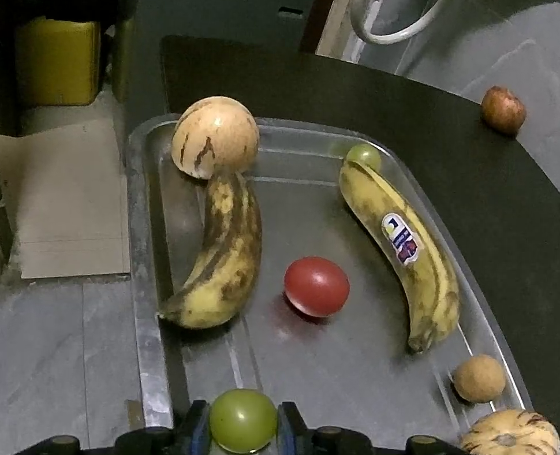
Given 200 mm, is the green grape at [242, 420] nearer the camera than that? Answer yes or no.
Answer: Yes
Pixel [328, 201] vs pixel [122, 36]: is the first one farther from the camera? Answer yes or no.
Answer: No
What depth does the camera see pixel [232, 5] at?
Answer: 1018 mm
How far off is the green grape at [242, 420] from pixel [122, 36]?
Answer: 1265 mm
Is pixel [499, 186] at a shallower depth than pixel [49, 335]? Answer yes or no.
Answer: Yes
